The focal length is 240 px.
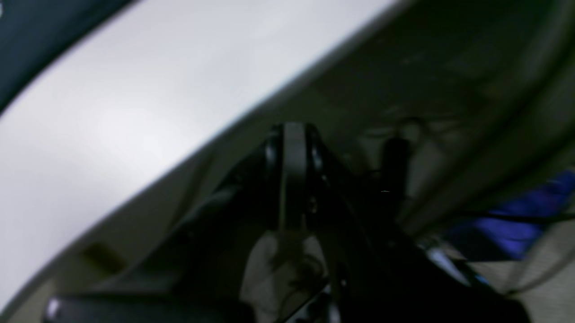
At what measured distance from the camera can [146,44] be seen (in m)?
0.16

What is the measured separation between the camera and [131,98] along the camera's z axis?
0.16 m

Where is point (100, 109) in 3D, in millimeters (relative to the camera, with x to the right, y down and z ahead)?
(-129, -37, 164)

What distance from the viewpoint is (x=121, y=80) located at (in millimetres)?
163

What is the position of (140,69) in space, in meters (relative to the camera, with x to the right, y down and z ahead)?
(-0.101, -0.064, 0.162)

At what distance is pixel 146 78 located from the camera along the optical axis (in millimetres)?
161

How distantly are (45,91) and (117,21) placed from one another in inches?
2.83

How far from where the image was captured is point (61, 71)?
172 millimetres

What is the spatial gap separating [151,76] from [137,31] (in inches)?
1.42

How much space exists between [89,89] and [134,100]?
0.04m

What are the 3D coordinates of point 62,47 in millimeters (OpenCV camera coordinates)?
(-169, -86, 177)

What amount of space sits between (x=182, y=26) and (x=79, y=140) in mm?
105

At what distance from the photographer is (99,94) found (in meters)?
0.17

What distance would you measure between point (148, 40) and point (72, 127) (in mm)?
80

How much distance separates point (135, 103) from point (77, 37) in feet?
0.25

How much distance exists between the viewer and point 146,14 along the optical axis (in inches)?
6.58

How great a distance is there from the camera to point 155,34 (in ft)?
0.54

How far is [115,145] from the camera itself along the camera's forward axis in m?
0.16
